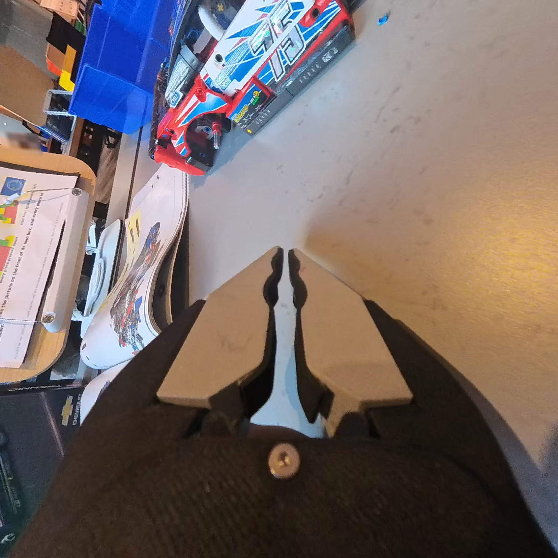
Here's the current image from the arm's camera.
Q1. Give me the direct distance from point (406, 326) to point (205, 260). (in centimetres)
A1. approx 18 cm

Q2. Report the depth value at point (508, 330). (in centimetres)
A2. Close to 8 cm.

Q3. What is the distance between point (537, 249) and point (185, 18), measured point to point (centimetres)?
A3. roughly 22 cm

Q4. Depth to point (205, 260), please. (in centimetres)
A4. About 24 cm.

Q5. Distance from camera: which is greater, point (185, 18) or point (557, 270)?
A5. Point (185, 18) is farther.

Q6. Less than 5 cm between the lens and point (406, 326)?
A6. no

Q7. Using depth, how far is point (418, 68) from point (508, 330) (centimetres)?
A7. Estimated: 12 cm.

